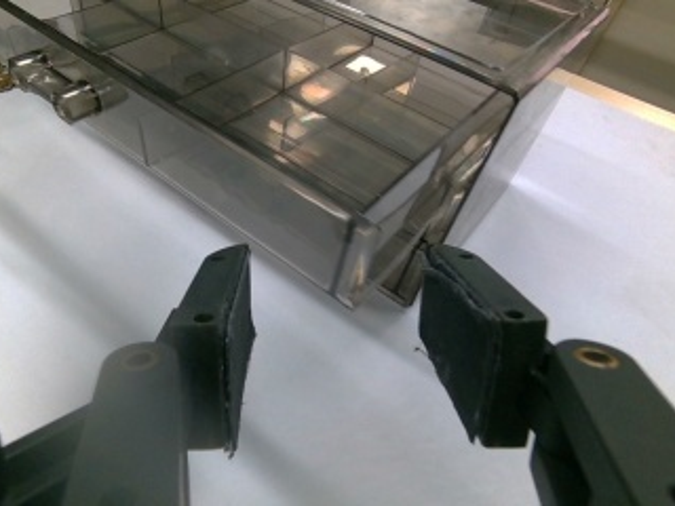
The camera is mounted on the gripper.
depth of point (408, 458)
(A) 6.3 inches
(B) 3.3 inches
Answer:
(A)
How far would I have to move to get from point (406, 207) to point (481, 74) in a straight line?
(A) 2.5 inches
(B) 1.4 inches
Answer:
(A)
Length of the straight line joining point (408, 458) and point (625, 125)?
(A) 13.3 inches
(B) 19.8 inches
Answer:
(A)
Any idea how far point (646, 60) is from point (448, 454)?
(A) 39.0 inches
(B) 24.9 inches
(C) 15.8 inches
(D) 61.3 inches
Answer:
(D)
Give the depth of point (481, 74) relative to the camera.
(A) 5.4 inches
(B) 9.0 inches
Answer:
(A)
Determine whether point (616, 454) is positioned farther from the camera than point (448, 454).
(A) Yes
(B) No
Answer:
(B)
